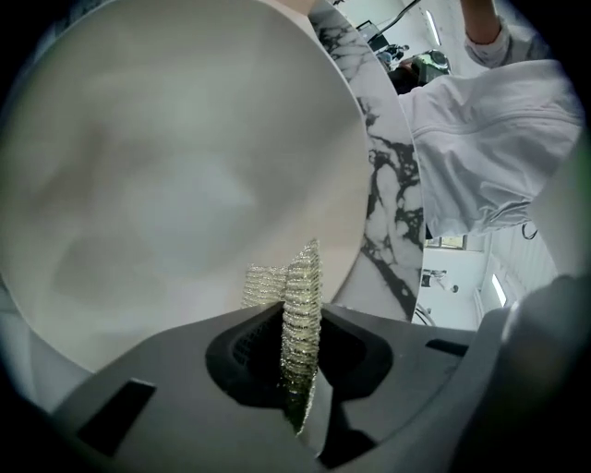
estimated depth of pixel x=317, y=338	7.7 cm
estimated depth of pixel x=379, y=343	4.8 cm
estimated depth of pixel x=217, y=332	5.9 cm
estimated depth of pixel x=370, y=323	6.4 cm
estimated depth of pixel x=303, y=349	7.7 cm
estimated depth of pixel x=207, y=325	6.2 cm
